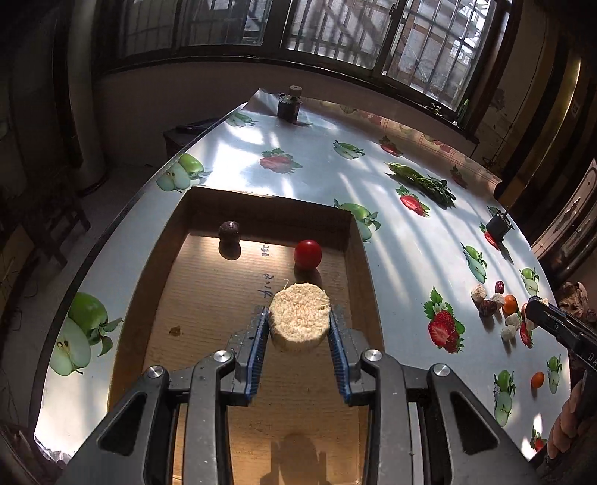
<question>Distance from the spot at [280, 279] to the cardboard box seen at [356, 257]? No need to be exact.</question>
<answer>~9 cm</answer>
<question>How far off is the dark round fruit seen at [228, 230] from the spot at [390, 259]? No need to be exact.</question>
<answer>~20 cm</answer>
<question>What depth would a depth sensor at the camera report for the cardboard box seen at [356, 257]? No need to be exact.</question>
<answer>~24 cm</answer>
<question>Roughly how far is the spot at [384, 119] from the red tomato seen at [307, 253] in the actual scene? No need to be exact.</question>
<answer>~56 cm</answer>
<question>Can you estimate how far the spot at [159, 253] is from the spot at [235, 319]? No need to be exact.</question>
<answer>~10 cm</answer>
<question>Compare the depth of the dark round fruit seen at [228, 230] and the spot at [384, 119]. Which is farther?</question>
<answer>the spot at [384, 119]</answer>
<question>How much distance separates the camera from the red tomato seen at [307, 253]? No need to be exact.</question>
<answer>~23 cm</answer>
